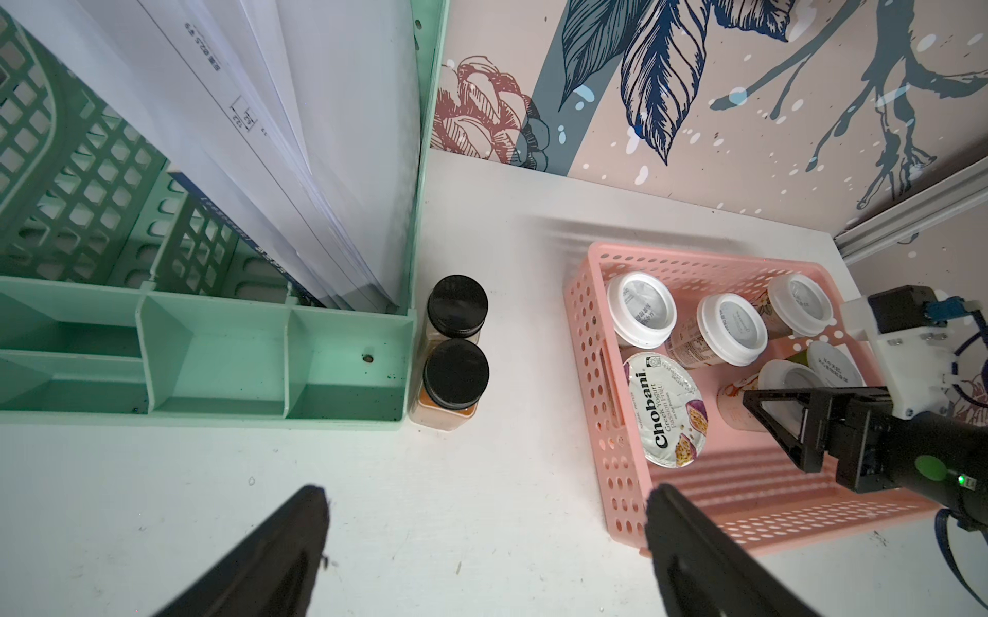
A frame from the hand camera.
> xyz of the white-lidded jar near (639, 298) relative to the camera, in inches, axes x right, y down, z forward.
5.8, -0.1, 13.2
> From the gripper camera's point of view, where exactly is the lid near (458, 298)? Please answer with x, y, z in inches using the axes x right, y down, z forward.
-0.8, -0.1, 9.7
